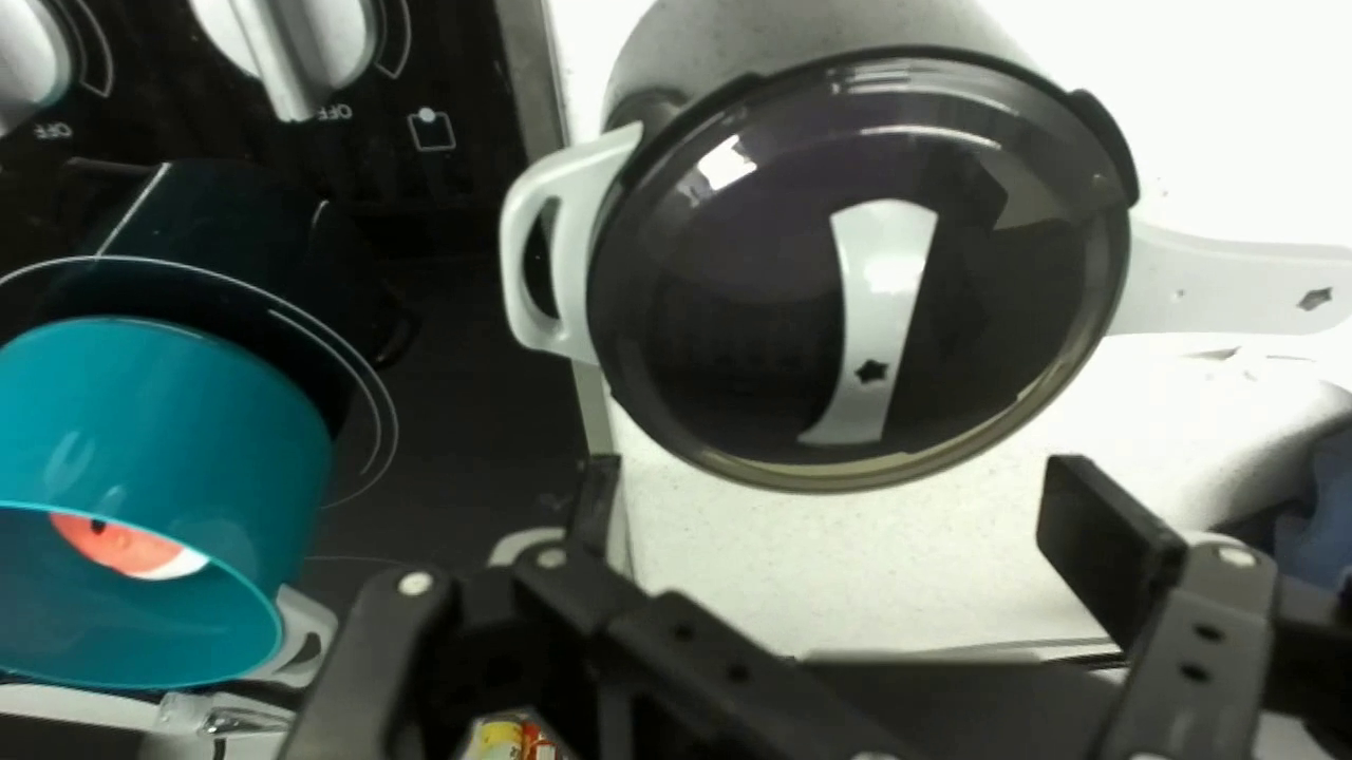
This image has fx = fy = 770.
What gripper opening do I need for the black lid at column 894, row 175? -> 10.8cm.
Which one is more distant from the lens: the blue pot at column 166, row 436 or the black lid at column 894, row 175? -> The blue pot.
